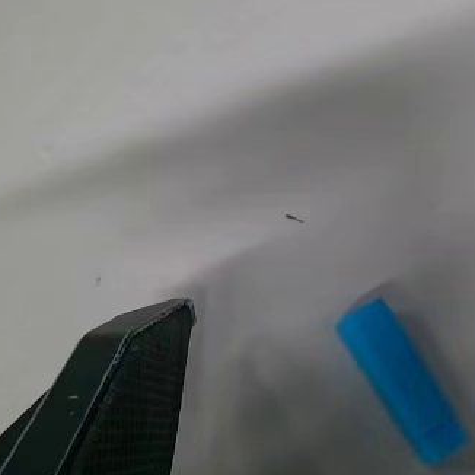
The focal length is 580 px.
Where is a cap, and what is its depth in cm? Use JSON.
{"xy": [402, 381], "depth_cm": 11.1}
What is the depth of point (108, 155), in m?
0.129
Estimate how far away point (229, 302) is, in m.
0.119
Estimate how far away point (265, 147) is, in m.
0.135
